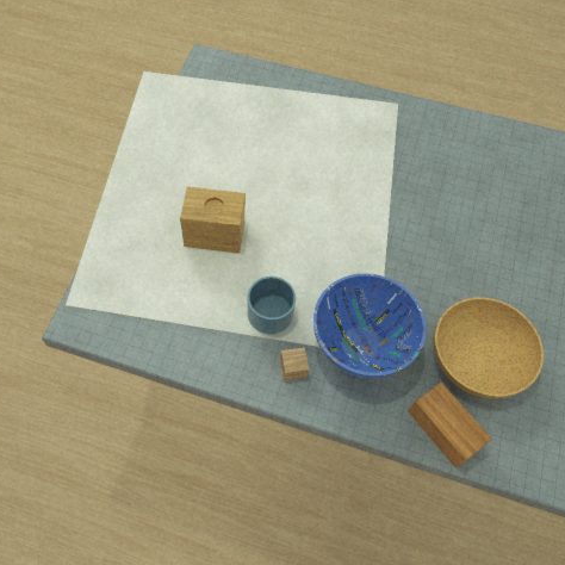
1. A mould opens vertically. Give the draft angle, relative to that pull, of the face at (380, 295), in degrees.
26
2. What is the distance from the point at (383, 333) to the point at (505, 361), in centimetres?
14.8
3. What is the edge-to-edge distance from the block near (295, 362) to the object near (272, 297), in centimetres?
3.2
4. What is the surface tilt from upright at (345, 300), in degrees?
32
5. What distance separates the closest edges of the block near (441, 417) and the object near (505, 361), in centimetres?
1.5
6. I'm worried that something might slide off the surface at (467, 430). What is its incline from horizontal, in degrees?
0
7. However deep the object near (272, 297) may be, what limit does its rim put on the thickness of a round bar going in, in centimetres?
5.3
